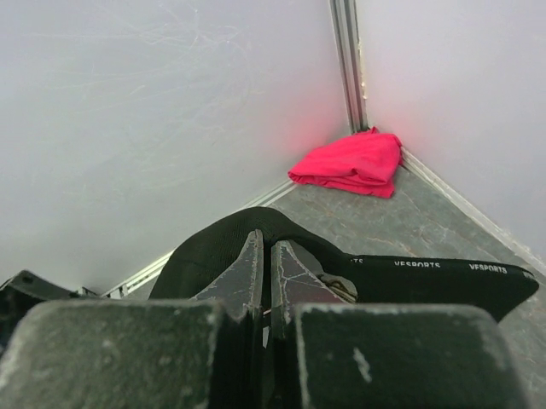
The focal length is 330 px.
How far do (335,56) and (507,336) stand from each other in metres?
0.548

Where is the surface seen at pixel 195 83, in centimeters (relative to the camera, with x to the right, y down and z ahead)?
(-13.0, -20.6, 56.2)

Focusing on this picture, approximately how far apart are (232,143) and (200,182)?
105mm

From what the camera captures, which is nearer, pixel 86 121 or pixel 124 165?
pixel 86 121

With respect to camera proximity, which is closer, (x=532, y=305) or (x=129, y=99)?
(x=532, y=305)

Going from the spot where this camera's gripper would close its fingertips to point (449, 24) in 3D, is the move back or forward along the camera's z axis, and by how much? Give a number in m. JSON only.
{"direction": "forward", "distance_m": 0.267}

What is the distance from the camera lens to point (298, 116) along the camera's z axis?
0.702 m

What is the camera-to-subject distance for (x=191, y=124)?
604 mm

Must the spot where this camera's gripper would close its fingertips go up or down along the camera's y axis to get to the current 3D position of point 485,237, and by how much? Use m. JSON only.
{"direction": "down", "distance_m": 0.034}

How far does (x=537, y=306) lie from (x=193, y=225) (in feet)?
2.064

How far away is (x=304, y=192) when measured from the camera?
697 millimetres

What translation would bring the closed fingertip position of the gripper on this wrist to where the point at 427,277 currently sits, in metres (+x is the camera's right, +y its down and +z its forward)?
(0.074, 0.017, 0.004)

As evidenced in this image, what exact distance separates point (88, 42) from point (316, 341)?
55.3 centimetres

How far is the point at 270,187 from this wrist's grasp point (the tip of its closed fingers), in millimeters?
641

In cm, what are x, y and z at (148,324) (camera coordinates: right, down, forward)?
(-1.2, 1.2, 3.3)

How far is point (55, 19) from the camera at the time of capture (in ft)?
1.401

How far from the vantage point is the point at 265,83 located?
2.035 ft

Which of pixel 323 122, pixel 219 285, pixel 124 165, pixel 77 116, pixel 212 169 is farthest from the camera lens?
pixel 323 122

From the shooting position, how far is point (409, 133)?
62.9 centimetres

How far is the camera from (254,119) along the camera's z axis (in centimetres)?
65.8

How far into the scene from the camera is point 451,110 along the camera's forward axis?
0.491m

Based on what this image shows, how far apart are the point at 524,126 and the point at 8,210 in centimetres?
76.1

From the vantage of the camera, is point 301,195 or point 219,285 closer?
point 219,285

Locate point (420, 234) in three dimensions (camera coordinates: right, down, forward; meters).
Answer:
(0.250, 0.050, 0.564)

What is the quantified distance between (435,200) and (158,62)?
0.521 metres

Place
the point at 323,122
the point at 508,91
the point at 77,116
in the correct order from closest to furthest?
the point at 508,91, the point at 77,116, the point at 323,122

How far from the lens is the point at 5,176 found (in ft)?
1.686
